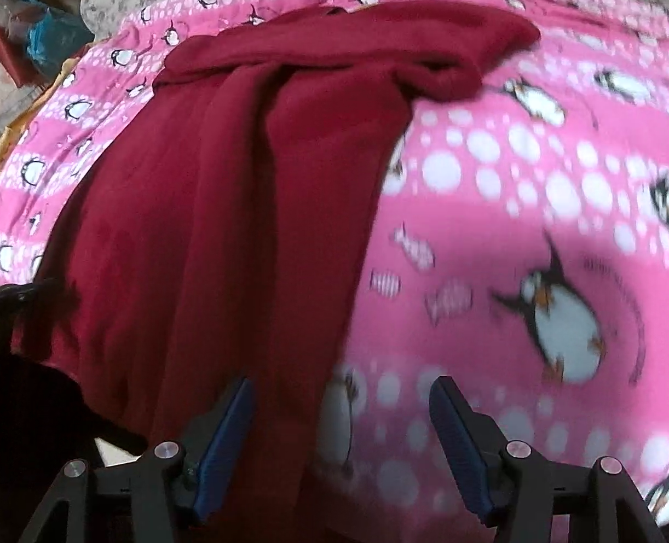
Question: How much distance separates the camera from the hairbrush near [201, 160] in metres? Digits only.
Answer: Hairbrush not visible.

Question: distance from camera to the blanket near [578, 181] in metres? Digits only.
Answer: 0.128

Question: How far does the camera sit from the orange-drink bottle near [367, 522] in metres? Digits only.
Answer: No orange-drink bottle visible.

